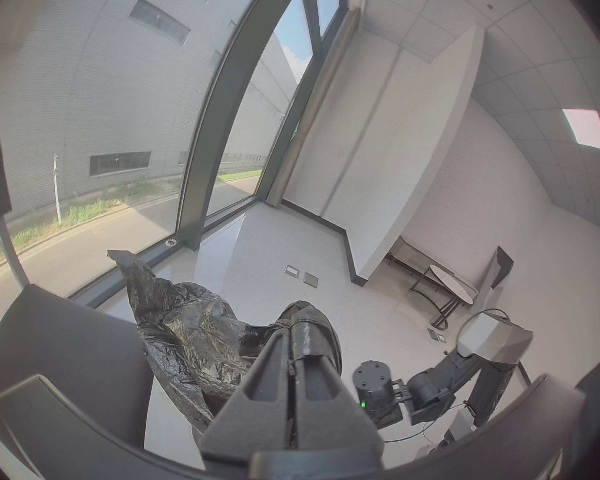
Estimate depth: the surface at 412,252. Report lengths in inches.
Roughly 97.9 inches from the viewpoint.

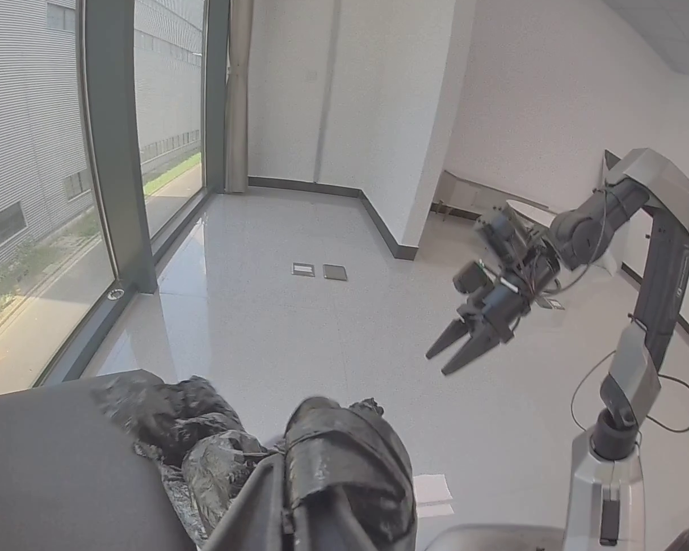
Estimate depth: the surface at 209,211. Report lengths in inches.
Roughly 76.5 inches from the viewpoint.

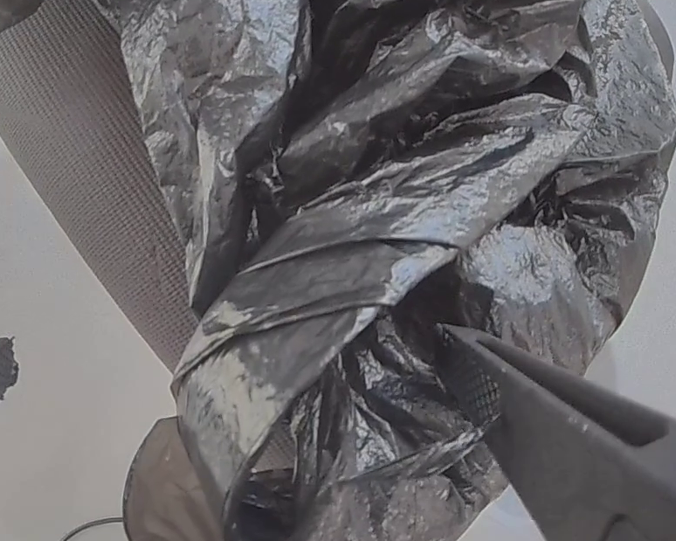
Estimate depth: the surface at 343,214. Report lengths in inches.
Roughly 3.8 inches from the viewpoint.

